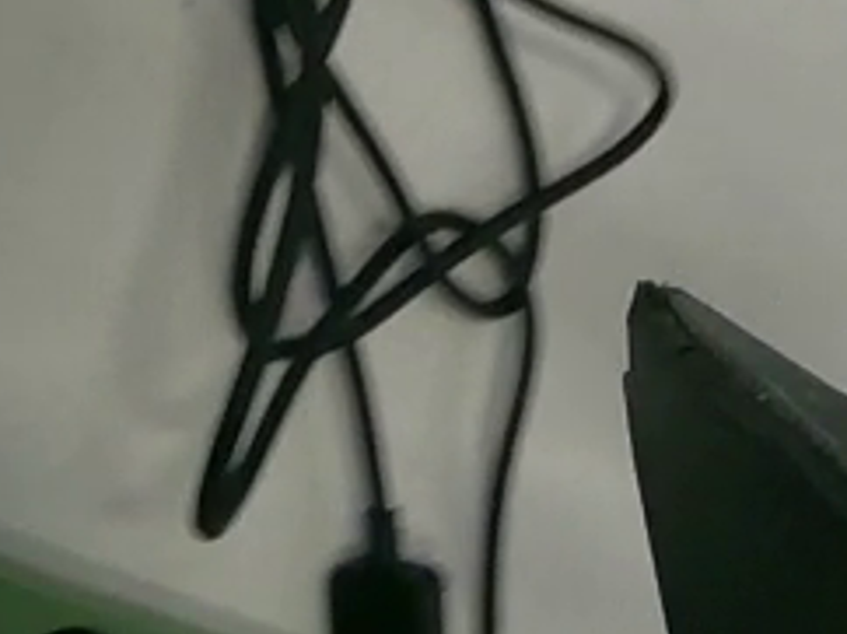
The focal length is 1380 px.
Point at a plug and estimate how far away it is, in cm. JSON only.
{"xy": [386, 600], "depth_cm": 41.6}
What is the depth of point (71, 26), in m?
0.37
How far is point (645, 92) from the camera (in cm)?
50.9
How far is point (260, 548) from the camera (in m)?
0.42
